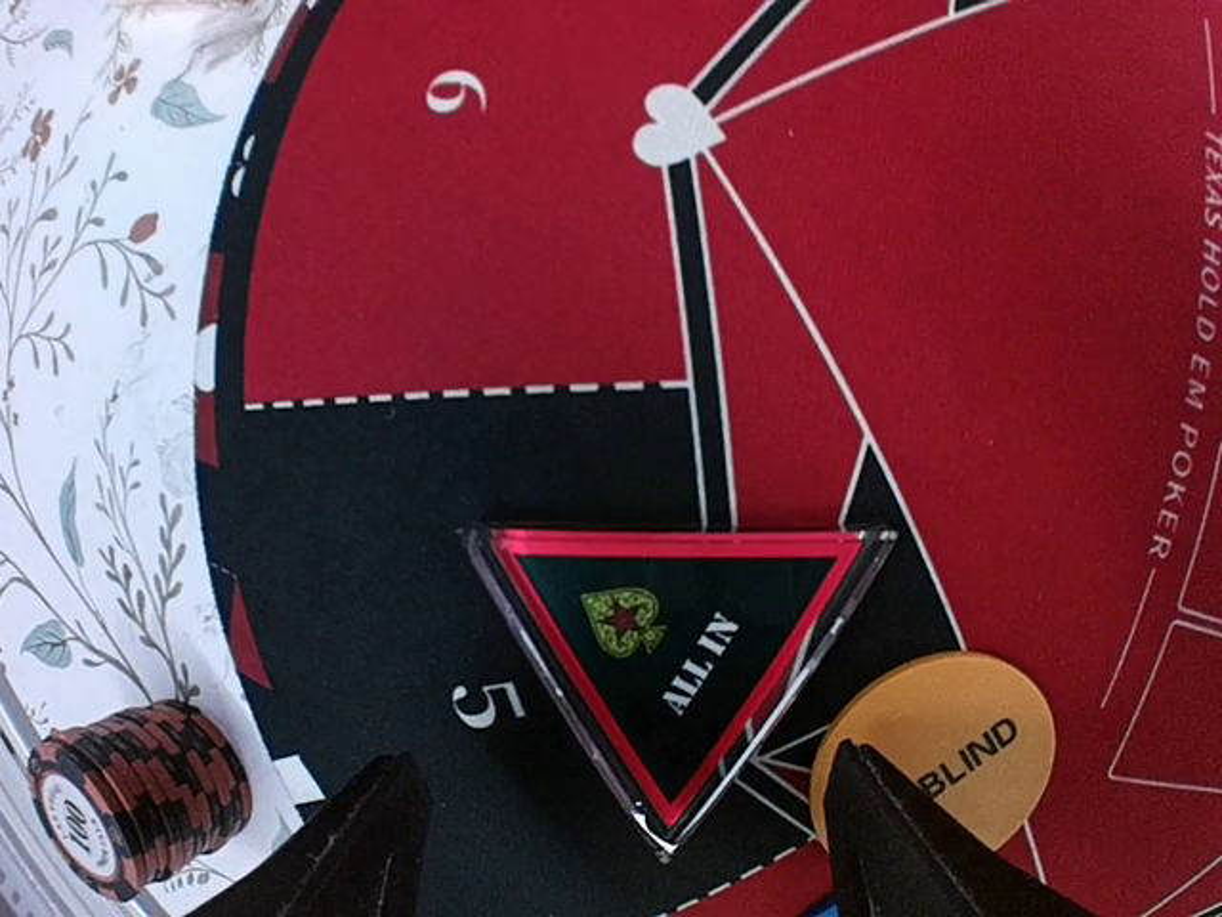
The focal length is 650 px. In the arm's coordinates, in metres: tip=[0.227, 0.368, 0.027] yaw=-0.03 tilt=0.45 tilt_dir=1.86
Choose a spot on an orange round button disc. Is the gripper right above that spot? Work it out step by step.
Orange round button disc: pixel (961, 721)
Where the gripper would land: (632, 755)
Error right in the image ~ 0.059 m
Error up in the image ~ 0.004 m
Image right, in the arm's axes = (cos(yaw), sin(yaw)) = (cos(-0.03), sin(-0.03)) = (1.000, -0.030)
Image up, in the arm's axes = (-sin(yaw), cos(yaw)) = (0.030, 1.000)
Move = error right * image right + error up * image up = 0.059 * (1.000, -0.030) + 0.004 * (0.030, 1.000) = (0.059, 0.002) m
Target = tip + move = (0.227, 0.368) + (0.059, 0.002) = (0.286, 0.370) m
Distance to move = sqrt(0.059**2 + 0.002**2) = 0.059 m
Lined up (within 0.02 m)? 0.059 >= 0.02, so no
